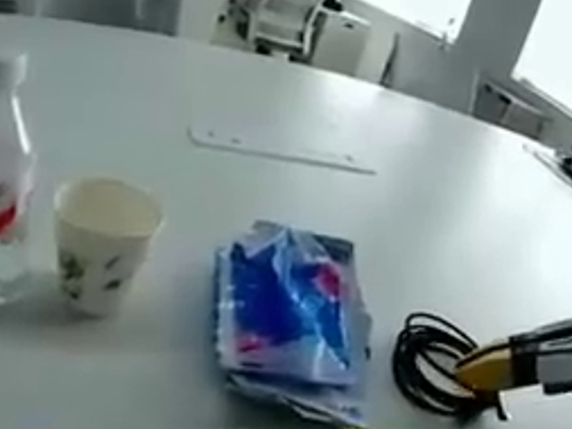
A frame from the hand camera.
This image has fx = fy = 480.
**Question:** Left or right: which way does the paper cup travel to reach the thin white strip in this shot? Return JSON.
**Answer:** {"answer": "right"}

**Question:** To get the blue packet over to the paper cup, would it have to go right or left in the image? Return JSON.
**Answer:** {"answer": "left"}

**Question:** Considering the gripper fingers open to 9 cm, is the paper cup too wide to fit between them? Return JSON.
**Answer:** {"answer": false}

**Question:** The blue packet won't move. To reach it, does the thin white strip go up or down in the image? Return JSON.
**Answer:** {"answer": "down"}

